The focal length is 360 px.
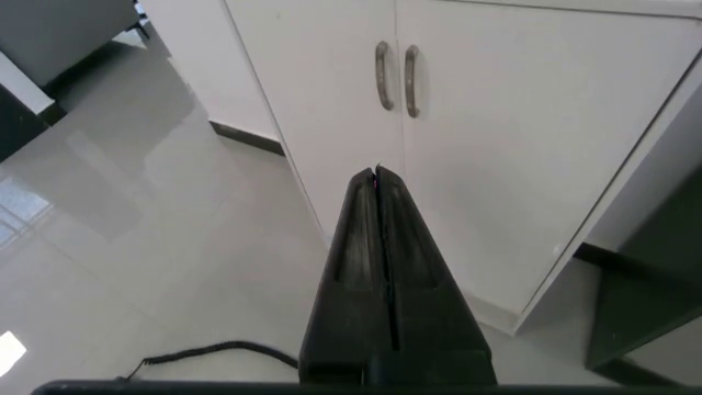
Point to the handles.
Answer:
(411, 81)

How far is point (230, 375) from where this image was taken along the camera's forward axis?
2.724 feet

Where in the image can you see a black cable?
[206, 350]
